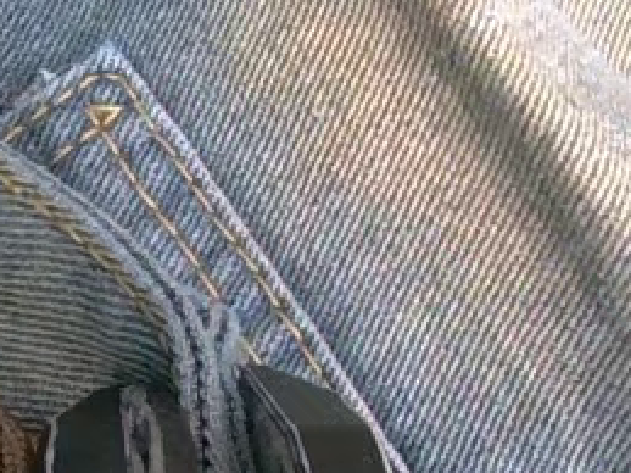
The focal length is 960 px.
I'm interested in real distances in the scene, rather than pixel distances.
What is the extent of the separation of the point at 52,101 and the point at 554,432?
6.7cm

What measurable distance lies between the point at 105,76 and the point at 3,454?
0.049m

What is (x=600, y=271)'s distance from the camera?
110 millimetres

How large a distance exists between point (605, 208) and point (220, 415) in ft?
0.170

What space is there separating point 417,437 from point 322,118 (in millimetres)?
39

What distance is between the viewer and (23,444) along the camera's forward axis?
0.290 ft

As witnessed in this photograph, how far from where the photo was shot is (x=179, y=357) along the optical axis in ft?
0.289

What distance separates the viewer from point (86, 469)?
0.226 feet

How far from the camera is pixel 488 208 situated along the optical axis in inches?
4.52

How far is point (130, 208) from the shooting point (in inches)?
4.32

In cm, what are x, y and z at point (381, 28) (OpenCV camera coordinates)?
(0.7, -2.5, 12.0)

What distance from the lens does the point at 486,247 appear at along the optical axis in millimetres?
113

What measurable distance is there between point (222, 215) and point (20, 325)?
0.093ft

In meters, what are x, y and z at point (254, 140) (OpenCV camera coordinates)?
(-0.008, -0.011, 0.115)

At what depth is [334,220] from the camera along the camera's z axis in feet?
0.371

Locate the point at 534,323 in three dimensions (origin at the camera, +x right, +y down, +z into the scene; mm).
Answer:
(23, 10, 110)

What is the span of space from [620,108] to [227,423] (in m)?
0.064

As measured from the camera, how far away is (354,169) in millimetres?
116
